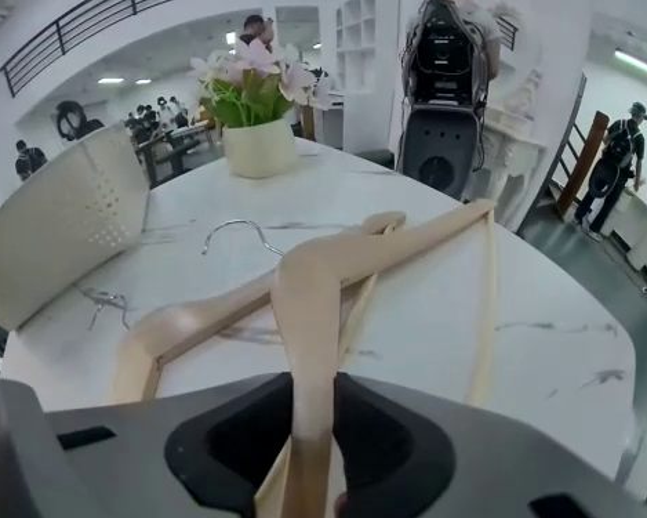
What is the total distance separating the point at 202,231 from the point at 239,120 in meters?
0.174

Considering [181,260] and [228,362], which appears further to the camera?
[181,260]

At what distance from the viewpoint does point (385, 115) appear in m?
2.056

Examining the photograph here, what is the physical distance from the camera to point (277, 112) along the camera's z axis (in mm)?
265

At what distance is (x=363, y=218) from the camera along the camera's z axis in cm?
22.2

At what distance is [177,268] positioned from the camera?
0.184 meters

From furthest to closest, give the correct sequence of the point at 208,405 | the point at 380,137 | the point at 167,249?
the point at 380,137 > the point at 167,249 > the point at 208,405

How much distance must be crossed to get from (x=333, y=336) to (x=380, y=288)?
2.40 inches

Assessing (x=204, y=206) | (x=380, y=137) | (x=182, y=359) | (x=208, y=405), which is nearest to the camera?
(x=208, y=405)

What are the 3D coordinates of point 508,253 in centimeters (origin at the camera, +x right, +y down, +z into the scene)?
(19.6, -0.9, 18.1)

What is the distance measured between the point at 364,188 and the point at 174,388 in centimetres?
28.9

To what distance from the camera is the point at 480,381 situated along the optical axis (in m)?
0.104

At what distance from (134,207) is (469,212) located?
44.4 cm

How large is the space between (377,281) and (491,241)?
0.148 meters

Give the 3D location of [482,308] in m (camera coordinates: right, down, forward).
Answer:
(0.127, 0.038, 0.141)

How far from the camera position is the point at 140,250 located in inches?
8.33

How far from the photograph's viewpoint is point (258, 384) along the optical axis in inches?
3.26

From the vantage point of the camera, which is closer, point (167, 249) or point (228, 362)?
point (228, 362)

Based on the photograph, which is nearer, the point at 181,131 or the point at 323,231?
the point at 323,231

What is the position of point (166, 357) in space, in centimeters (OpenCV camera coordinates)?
(-11.4, 7.0, 11.9)

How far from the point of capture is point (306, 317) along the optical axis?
0.122 metres

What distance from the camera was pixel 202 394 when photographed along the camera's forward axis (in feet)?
0.220
